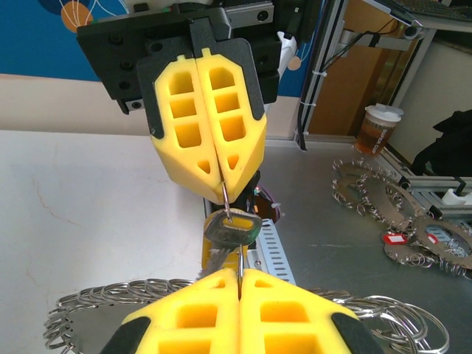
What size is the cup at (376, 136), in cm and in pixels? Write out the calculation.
Real size ~ 14.3 cm
Opposite edges: (371, 155), (385, 105)
Size in pixels = sqrt((385 - 371)**2 + (155 - 105)**2) = 52 px
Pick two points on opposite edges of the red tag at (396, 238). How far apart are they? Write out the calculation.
Real size ~ 4.9 cm
Opposite edges: (383, 238), (407, 238)
Size in pixels = 407 - 383 = 24 px
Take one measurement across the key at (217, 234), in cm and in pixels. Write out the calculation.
Real size ~ 1.8 cm
Opposite edges: (206, 220), (231, 251)
Size in pixels = sqrt((231 - 206)**2 + (251 - 220)**2) = 40 px
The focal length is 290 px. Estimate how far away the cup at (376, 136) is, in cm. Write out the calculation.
Distance from the camera = focal length * real size / size in pixels = 290 * 14.3 / 52 = 79.8 cm
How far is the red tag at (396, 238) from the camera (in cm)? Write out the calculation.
Distance from the camera = focal length * real size / size in pixels = 290 * 4.9 / 24 = 59.2 cm
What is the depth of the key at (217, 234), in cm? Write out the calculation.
Distance from the camera = focal length * real size / size in pixels = 290 * 1.8 / 40 = 13.1 cm
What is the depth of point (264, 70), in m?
0.175
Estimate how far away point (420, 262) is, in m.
0.525
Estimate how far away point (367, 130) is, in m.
0.823
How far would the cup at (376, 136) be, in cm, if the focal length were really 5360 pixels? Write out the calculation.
Distance from the camera = focal length * real size / size in pixels = 5360 * 14.3 / 52 = 1474.0 cm
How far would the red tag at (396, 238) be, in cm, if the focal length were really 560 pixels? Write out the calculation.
Distance from the camera = focal length * real size / size in pixels = 560 * 4.9 / 24 = 114.3 cm
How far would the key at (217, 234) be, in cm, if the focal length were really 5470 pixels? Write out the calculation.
Distance from the camera = focal length * real size / size in pixels = 5470 * 1.8 / 40 = 246.2 cm
